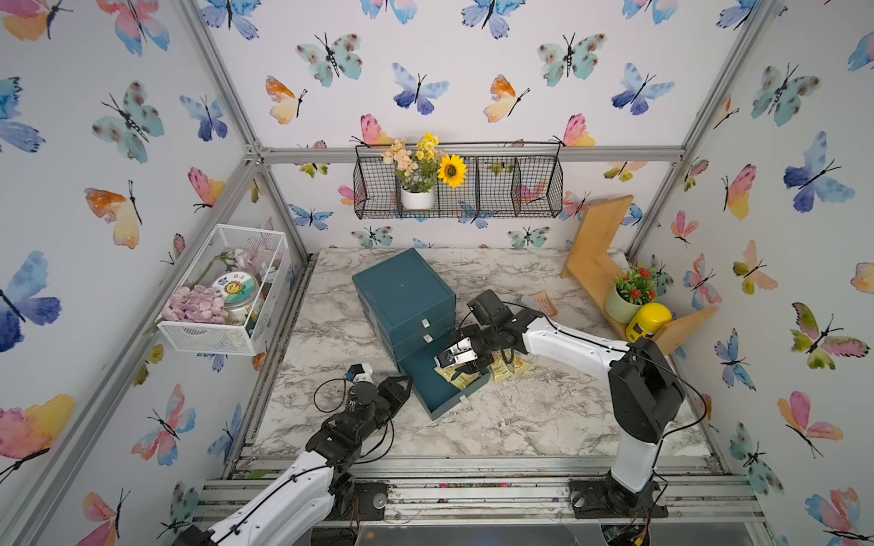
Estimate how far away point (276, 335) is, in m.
1.081
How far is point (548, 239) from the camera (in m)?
1.226
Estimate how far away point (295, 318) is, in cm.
109.4
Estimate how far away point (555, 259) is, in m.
1.210
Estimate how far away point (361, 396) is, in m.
0.644
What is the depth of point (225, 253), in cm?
77.5
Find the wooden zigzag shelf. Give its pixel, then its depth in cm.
(591, 271), 109.6 cm
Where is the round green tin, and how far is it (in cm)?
(238, 289), 66.6 cm
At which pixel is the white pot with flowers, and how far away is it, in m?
(422, 177), 0.927 m
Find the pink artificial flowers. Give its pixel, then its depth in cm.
(199, 303), 60.6 cm
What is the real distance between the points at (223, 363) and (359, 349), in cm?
33.5
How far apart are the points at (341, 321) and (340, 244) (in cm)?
33.7
